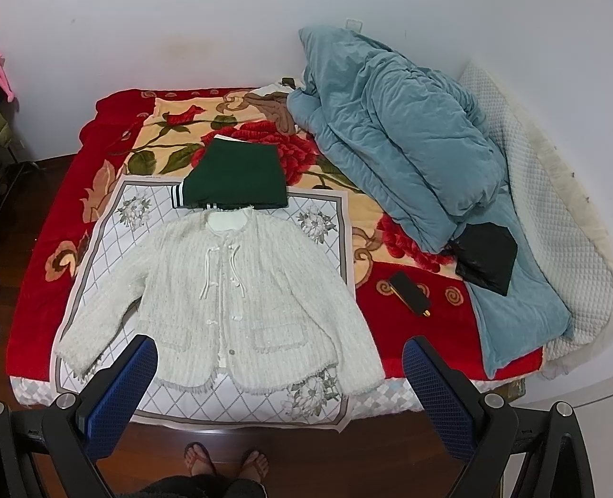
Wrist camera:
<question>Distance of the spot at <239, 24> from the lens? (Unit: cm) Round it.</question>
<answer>102 centimetres</answer>
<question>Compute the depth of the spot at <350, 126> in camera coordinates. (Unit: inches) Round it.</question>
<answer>40 inches</answer>
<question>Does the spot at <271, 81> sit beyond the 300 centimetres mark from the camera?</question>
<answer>no</answer>
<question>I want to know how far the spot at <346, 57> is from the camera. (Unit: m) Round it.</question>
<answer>0.98 metres</answer>
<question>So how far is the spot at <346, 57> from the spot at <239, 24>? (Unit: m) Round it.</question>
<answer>0.53 metres</answer>
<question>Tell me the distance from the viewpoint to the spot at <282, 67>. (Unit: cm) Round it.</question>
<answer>125 centimetres</answer>
